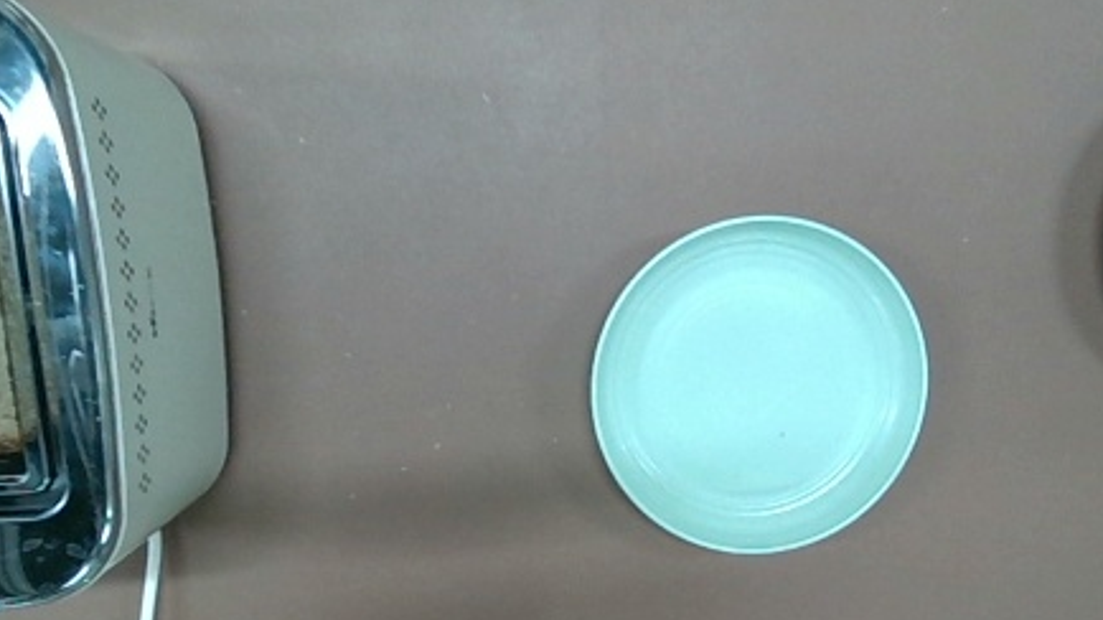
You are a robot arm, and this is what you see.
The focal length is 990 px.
Getting the beige toaster to the pale green plate near x=761, y=384 means moving it which way on screen, right or left? Answer: right
Is the pale green plate near x=761, y=384 broader than 100 millimeters? Return a boolean. Answer: True
Which is it in the photo: is the beige toaster up or down from the pale green plate near x=761, y=384? Answer: up
